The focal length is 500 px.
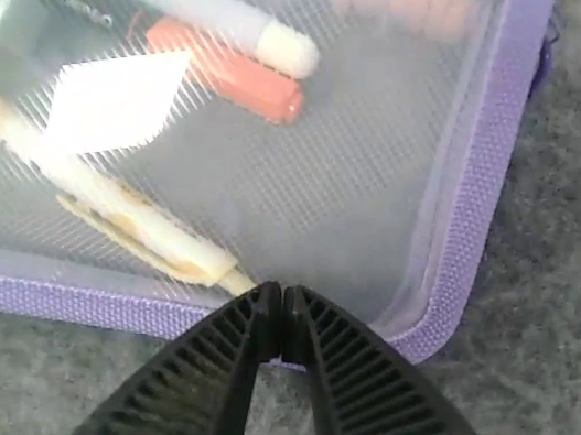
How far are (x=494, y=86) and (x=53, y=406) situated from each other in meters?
0.144

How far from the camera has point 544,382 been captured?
13.7 centimetres

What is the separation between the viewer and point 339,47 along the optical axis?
14.8 centimetres

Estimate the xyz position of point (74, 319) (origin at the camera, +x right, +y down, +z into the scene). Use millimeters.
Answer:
(-56, 26, 133)

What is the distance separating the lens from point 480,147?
129 millimetres

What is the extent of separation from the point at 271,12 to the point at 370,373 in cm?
10.7

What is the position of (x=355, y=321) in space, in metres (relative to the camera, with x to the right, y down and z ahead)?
(0.014, 0.023, 0.109)

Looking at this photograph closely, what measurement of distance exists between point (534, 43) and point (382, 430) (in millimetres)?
107

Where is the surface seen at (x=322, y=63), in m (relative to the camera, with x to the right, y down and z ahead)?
(0.010, -0.046, 0.147)

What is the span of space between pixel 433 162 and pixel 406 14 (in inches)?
1.81

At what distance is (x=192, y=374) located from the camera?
95 millimetres

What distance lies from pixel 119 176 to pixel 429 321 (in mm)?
94

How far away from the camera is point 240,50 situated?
0.481 ft

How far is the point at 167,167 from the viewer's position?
14.3 centimetres

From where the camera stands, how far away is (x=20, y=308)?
0.434ft

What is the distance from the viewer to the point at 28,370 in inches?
5.39

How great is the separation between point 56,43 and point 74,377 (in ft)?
0.299

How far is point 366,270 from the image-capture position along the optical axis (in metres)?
0.140
